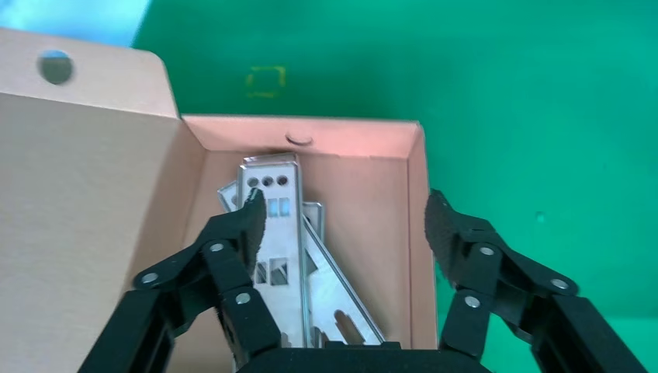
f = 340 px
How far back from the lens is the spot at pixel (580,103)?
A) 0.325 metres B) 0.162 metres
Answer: A) 0.325 metres
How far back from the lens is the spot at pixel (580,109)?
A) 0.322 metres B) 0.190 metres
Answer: A) 0.322 metres
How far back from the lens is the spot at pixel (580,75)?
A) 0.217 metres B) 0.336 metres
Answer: B) 0.336 metres
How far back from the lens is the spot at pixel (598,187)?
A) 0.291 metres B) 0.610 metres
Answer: A) 0.291 metres
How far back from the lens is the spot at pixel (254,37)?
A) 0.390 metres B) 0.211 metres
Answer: A) 0.390 metres
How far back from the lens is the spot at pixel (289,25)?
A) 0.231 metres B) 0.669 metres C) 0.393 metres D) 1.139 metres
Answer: C) 0.393 metres
